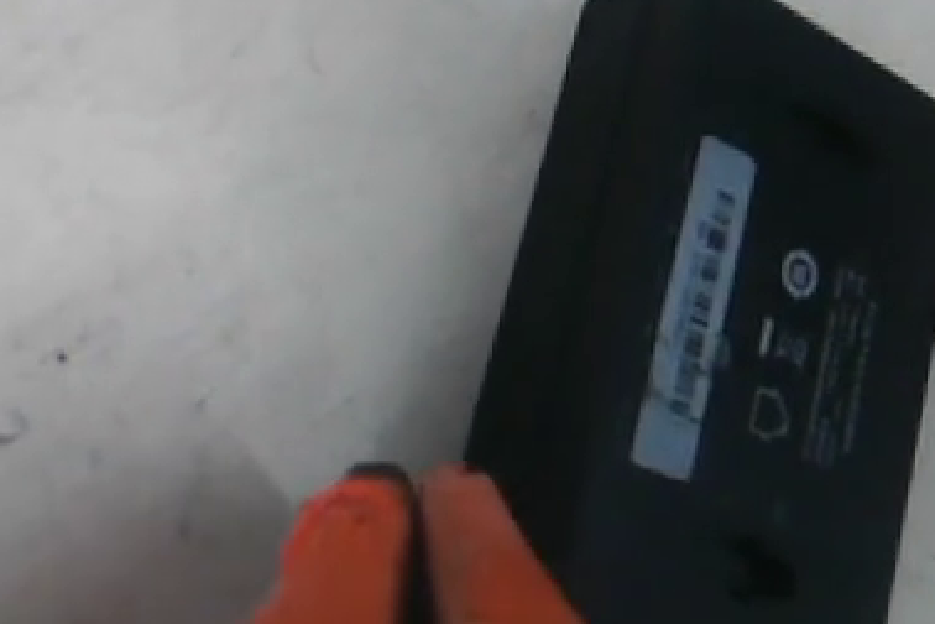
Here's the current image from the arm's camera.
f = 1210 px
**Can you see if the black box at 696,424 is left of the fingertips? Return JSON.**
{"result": false}

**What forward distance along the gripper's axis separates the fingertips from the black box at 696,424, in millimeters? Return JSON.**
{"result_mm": 16}

